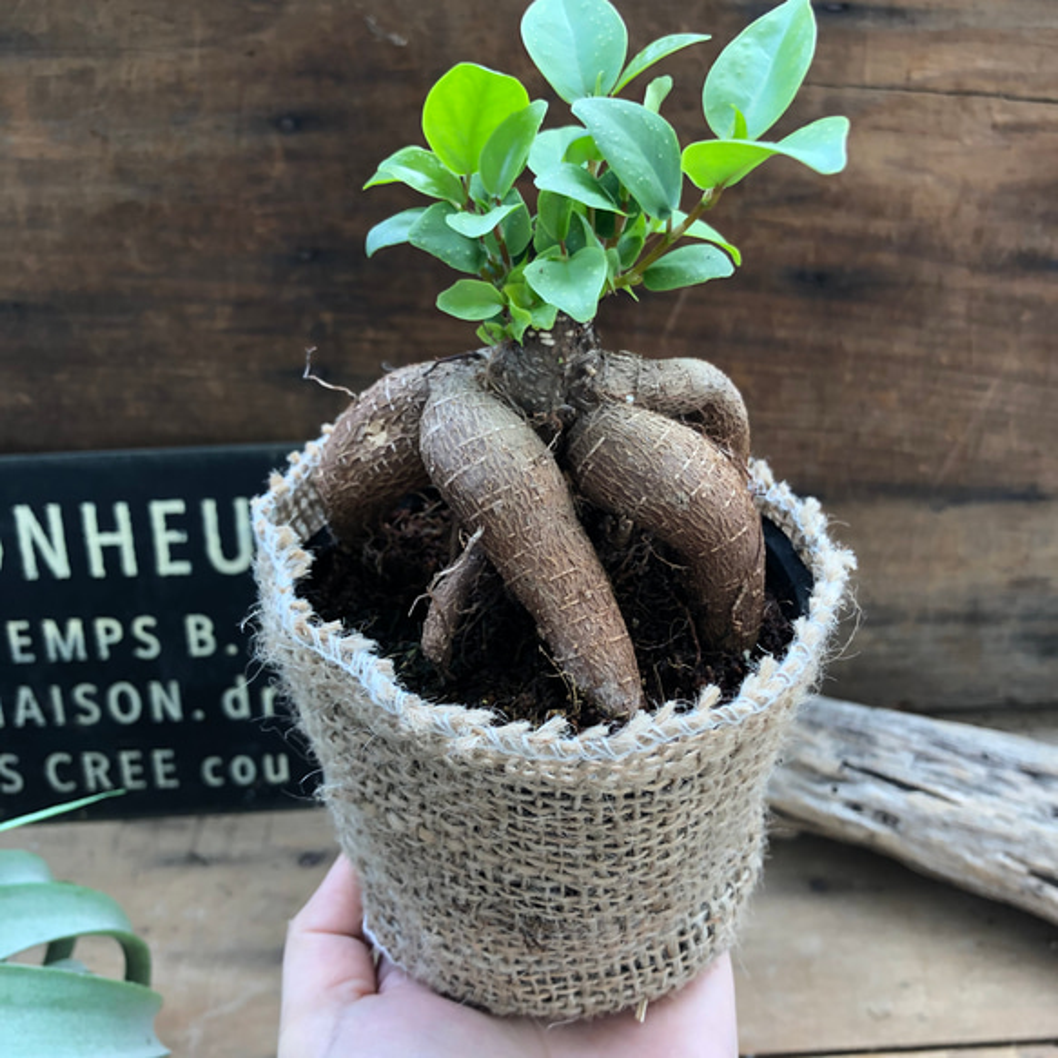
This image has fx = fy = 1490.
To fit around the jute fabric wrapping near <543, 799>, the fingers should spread 11.2 cm.
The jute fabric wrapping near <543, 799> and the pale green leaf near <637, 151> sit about 12.5 cm from each other.
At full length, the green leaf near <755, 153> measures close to 2.9 cm.
